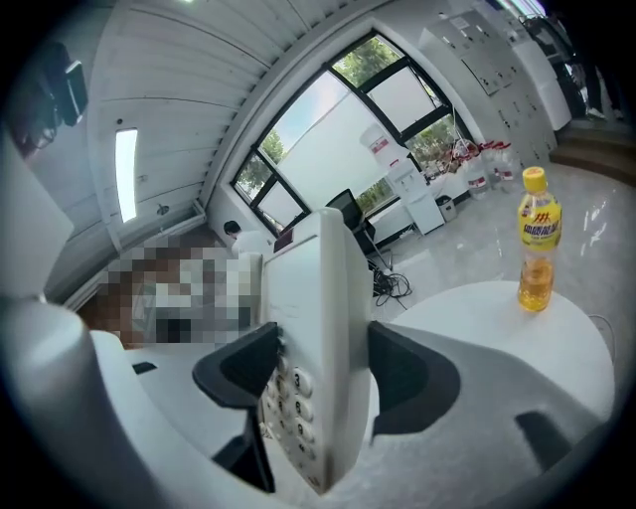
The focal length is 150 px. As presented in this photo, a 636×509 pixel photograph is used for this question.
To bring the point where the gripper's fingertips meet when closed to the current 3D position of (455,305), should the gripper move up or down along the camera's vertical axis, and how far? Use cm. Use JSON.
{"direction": "down", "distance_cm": 7.3}

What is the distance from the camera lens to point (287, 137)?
199.7 centimetres

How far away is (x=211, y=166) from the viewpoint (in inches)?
82.81

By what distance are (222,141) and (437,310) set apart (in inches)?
119.75

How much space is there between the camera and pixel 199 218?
251.3 centimetres

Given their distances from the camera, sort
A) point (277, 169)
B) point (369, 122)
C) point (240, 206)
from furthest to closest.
point (240, 206), point (277, 169), point (369, 122)

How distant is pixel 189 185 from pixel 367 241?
120.41 inches

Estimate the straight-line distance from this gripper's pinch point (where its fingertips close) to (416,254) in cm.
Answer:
163.3

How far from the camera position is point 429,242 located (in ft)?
4.56

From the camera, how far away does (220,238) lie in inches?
120.40

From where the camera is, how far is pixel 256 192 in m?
2.62

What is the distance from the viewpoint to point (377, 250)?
1.41 m

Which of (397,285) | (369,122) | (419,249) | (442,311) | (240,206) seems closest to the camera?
(442,311)

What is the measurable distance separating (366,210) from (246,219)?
209.7 centimetres

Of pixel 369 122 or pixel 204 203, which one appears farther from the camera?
pixel 204 203

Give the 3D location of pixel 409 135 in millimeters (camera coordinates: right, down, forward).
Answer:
(1114, -1447, 1497)

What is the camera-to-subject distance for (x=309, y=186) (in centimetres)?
229.6

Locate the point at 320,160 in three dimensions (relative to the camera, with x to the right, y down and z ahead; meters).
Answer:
(-0.037, -1.309, 2.050)

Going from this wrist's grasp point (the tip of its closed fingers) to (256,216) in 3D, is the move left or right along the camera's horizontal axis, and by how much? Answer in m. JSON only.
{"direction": "left", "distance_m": 1.288}

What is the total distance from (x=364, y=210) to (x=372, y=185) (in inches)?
15.73

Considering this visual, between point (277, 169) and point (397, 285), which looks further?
point (277, 169)

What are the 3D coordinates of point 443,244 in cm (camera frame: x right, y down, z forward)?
(116.5, -4.3, 122.3)

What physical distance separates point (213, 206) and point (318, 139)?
2.46 meters

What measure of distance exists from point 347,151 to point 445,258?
1812 mm

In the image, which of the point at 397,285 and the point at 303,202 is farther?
the point at 303,202

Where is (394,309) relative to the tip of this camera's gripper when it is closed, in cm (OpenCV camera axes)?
(58.0, 44.1, 99.1)

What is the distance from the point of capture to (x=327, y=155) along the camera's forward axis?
1.99 m
